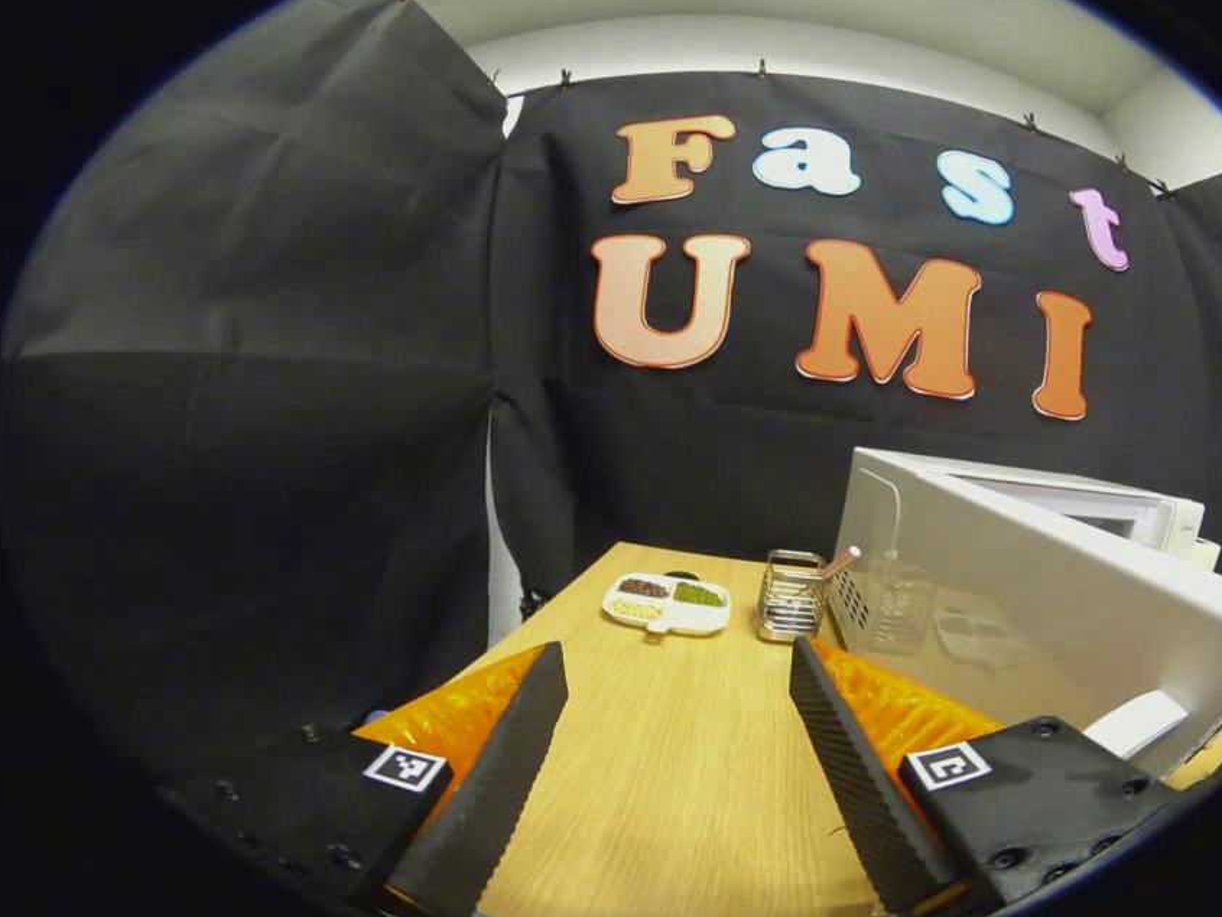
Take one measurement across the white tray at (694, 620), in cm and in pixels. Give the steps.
Real size: about 15.8 cm
Edge pixels: (604, 597), (729, 613)
Size in the image = sqrt((729 - 604)^2 + (613 - 597)^2) = 126 px
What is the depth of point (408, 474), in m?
0.750
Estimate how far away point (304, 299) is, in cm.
49.4
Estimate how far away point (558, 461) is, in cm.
106.7
